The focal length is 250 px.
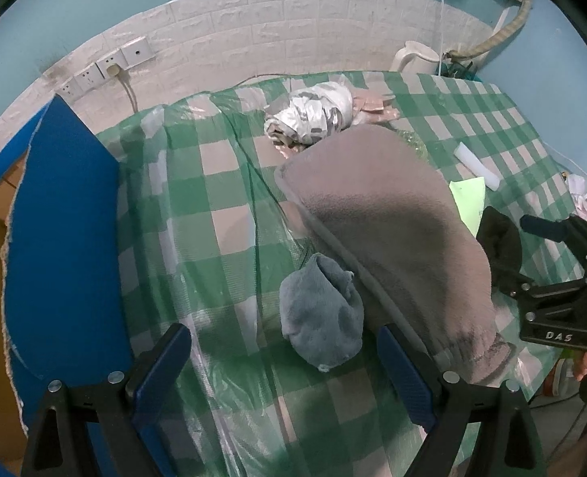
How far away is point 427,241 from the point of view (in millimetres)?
131

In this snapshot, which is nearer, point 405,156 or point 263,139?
point 405,156

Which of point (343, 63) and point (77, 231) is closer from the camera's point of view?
point (77, 231)

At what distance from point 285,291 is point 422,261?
8.3 centimetres

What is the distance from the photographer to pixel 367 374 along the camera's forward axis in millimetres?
147

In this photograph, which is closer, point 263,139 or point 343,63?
point 263,139

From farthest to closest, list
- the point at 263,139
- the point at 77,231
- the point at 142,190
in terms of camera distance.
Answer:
the point at 263,139 → the point at 142,190 → the point at 77,231

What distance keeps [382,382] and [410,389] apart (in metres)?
0.091

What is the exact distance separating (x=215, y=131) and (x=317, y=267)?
0.158 metres

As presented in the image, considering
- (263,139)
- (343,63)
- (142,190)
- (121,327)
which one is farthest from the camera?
(343,63)

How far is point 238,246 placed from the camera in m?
0.166

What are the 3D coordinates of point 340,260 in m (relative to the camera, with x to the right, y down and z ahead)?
(0.030, 0.014, 0.157)

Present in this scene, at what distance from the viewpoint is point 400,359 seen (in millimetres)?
82

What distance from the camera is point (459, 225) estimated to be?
125 millimetres

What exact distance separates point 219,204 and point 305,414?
0.159 meters

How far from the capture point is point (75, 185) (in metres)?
0.122

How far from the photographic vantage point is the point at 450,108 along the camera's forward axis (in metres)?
0.251

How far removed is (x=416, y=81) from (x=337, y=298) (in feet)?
0.991

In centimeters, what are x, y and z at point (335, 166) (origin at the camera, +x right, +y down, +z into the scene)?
(3.0, -5.1, 16.7)

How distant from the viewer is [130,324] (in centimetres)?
14.9

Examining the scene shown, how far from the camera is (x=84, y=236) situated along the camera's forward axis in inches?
4.95

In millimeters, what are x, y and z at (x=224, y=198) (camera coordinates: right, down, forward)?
(-51, -30, 179)

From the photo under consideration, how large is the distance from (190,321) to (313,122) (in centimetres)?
16.6
